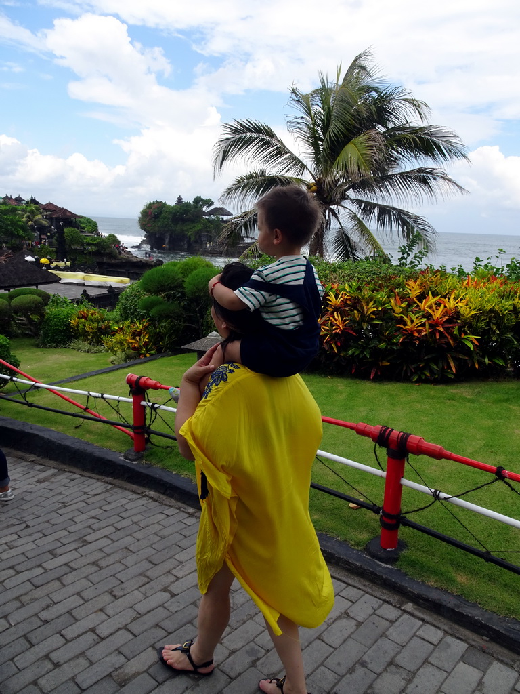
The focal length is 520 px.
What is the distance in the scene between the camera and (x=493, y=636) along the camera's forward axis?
2.67m

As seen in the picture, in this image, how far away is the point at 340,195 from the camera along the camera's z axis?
13422 millimetres

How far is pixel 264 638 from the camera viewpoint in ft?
9.01

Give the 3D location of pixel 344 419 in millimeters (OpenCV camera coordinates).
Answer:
(931, 790, 5695)

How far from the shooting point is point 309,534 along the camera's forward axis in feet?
6.85

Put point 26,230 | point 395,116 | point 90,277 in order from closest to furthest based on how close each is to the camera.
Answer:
point 395,116, point 90,277, point 26,230

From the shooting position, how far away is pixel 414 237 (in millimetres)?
9789

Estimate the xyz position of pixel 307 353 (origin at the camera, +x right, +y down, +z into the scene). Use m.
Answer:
(0.17, 0.02, 1.89)

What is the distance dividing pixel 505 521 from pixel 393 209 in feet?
39.1

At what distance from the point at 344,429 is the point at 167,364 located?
4.83 meters

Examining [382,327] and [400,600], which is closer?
[400,600]

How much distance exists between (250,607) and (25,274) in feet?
42.7

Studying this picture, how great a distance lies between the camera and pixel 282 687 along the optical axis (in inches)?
88.7

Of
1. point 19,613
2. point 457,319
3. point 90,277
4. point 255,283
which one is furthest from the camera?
point 90,277

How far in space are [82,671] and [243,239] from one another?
1329 cm

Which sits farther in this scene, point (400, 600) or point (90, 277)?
point (90, 277)

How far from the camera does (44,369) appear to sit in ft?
33.1

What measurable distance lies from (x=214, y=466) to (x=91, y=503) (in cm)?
294

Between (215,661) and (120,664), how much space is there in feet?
1.54

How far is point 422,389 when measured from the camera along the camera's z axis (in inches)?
257

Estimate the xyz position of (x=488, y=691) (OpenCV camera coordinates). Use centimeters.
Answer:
(104, 157, 236)

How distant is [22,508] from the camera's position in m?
4.39

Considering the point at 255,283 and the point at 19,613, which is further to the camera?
the point at 19,613
